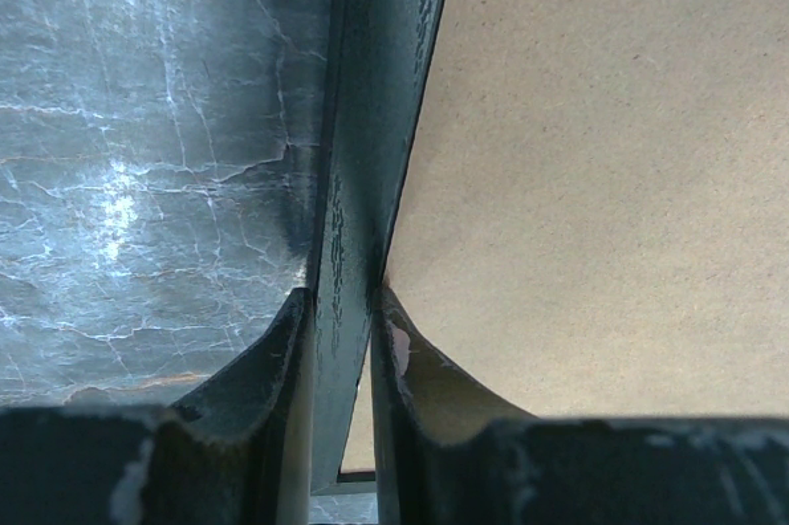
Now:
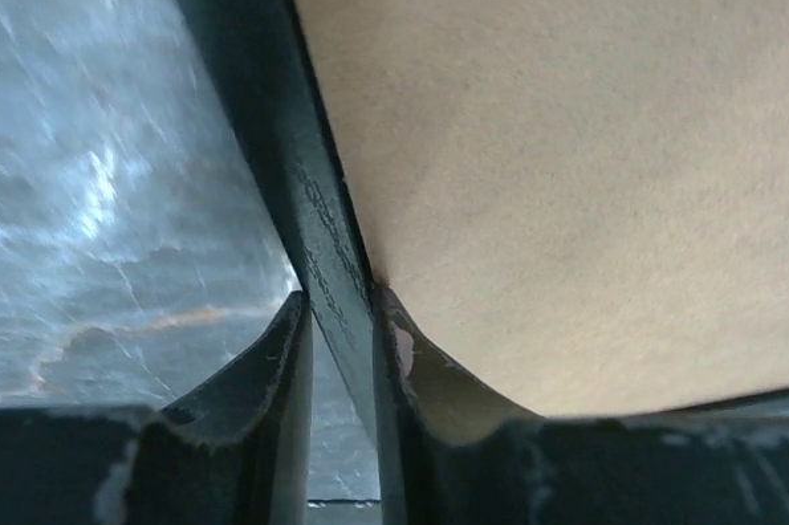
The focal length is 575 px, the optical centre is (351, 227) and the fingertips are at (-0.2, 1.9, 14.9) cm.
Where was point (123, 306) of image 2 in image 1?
[115, 372]
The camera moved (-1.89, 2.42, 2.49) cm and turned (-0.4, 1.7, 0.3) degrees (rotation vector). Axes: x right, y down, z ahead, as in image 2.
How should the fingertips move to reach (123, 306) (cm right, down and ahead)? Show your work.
Match in image 1: (115, 372)
Lens distortion: small
Without the rotation = (115, 372) rotated by (0.4, -1.7, -0.3) degrees = (96, 371)
Parallax in y = 371 - 306 = 65 px
Pixels from centre = 371 - 227 = 144 px
Depth = (focal length * move down - pixels from centre * move ahead) / parallax = (575 * 2.42 - 144 * 2.49) / 65 = (1391.5 - 358.56) / 65 = 1032.94 / 65 = 15.9 cm
Right of the camera = (x - centre x) * depth / focal length = (123 - 351) * 15.9 / 575 = -6.3 cm
Down from the camera = (y - centre y) * depth / focal length = (306 - 227) * 15.9 / 575 = 2.2 cm
Offset = (right, down, depth) - fingertips = (-6.3, 2.2, 15.9) - (-0.2, 1.9, 14.9) = (-6.1, 0.3, 1.0) cm
Between the fingers? no
